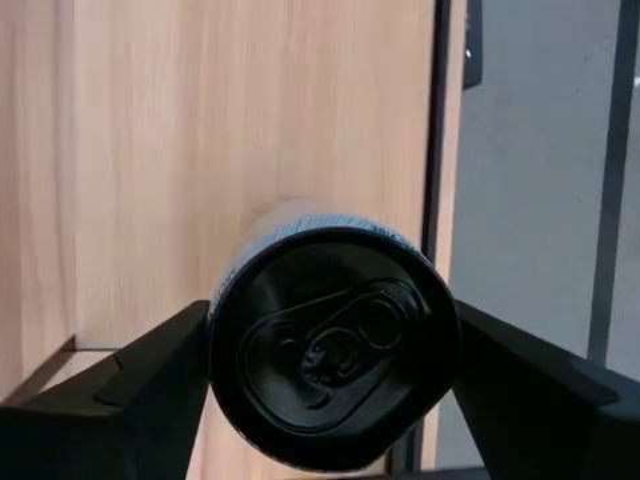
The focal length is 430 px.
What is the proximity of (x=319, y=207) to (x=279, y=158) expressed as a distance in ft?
0.12

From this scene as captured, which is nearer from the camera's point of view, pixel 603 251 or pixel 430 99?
pixel 430 99

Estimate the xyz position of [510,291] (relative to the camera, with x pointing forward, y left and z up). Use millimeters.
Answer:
(1352, -577, -157)

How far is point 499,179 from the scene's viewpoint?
1309mm

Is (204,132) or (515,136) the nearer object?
(204,132)

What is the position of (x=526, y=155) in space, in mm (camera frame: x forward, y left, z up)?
(1324, -610, 252)

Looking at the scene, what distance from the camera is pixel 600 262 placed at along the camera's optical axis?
1.44 metres

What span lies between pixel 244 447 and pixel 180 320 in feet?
0.83

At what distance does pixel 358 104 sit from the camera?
0.839 ft

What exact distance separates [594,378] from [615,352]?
5.786 feet

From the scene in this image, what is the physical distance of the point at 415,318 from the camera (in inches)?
3.71

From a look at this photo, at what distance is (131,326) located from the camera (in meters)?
0.23

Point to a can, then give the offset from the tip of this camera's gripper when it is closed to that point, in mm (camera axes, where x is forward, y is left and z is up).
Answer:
(332, 350), offset (-17, 1, -4)

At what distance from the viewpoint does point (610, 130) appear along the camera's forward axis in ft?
4.56

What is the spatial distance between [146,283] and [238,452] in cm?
15.1

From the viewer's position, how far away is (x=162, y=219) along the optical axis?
0.762 ft

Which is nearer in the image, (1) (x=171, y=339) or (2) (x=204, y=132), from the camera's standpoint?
(1) (x=171, y=339)

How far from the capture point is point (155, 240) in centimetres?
23.2
